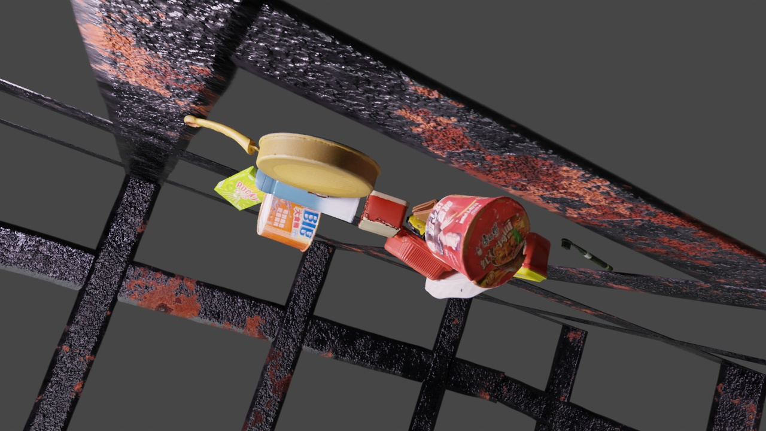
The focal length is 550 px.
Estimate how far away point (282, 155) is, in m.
0.86
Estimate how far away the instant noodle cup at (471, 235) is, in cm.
83.7
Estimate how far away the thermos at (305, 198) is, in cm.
115.3
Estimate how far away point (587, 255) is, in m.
0.99
